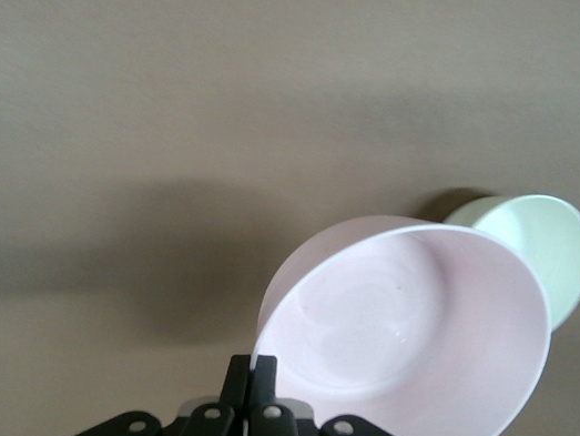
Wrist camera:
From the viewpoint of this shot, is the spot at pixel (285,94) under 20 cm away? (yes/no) no
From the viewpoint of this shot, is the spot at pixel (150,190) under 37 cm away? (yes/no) yes
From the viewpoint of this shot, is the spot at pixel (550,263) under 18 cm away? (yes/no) no
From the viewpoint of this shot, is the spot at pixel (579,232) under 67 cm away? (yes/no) yes
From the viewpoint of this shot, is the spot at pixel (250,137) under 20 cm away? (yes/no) no
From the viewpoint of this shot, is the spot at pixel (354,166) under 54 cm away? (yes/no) yes
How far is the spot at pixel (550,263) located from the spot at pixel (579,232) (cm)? 3.0
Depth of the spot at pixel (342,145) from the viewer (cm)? 28.6
